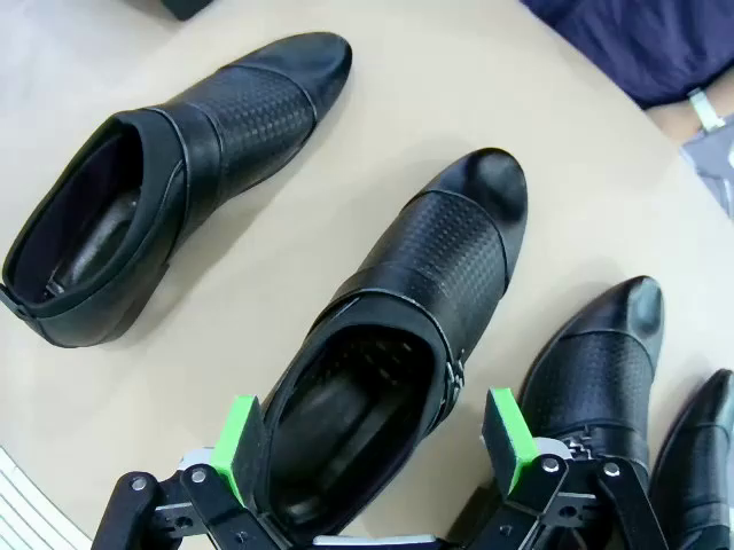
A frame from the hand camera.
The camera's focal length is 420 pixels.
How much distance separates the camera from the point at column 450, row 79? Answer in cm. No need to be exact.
Estimated at 30cm.
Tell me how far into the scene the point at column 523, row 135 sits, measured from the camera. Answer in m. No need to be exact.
Maybe 0.30m.
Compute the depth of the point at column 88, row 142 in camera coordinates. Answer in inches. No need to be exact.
7in, roughly.
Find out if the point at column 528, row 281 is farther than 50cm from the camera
no
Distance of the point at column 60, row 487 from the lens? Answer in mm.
I'd say 214mm.
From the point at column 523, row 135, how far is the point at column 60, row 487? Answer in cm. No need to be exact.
I get 44cm.
